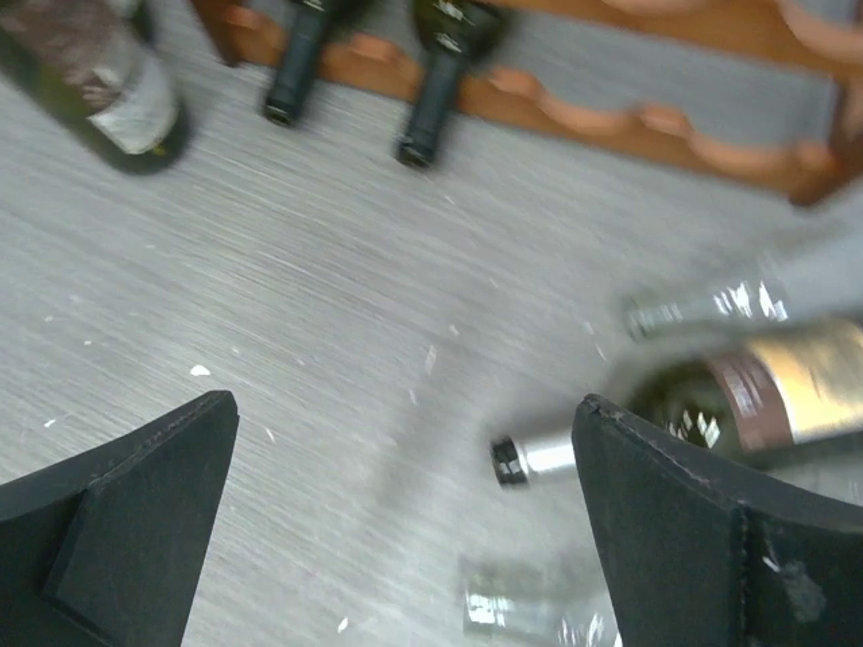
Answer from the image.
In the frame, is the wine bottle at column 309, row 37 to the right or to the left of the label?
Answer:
left
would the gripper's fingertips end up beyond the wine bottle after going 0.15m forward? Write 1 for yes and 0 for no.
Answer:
0
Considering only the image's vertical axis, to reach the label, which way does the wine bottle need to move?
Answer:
down
